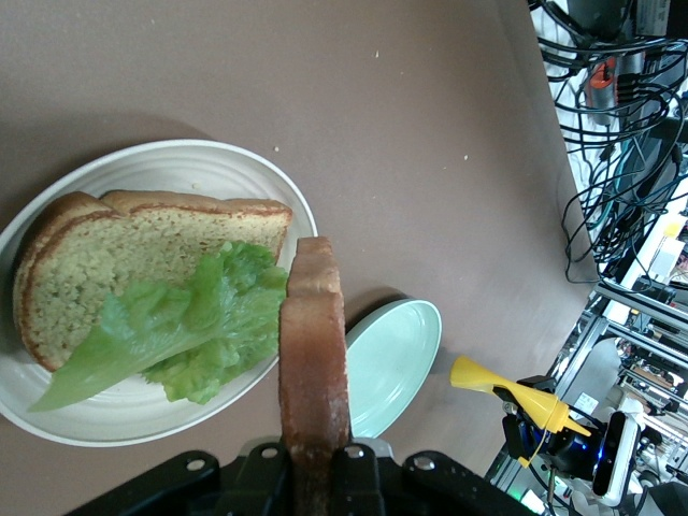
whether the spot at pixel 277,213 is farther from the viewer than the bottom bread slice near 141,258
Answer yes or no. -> Yes.
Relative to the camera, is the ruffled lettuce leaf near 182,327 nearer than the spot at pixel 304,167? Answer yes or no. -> Yes.
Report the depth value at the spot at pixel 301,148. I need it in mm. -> Its depth is about 290 mm.
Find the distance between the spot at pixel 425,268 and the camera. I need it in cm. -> 47.6 cm.
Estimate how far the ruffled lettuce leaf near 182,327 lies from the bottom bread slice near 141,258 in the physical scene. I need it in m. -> Around 0.043 m.
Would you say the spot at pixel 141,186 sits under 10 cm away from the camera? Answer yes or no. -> No.
